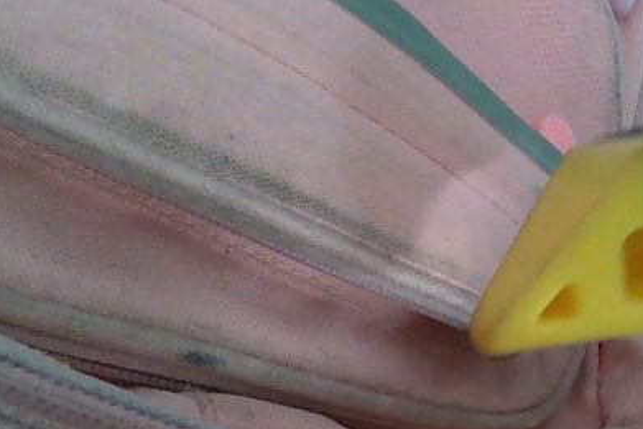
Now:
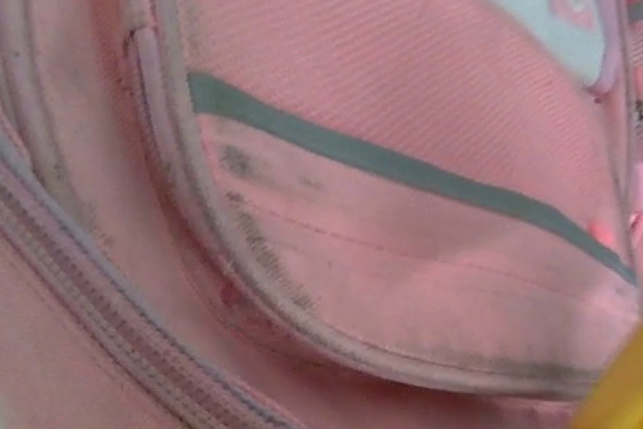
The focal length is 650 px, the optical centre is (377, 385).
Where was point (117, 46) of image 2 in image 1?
out of view
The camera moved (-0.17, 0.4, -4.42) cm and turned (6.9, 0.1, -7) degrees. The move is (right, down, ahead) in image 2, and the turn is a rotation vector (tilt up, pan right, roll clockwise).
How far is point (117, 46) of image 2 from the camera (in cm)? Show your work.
Match in image 1: out of view, so can't triangulate
Depth: about 12.3 cm
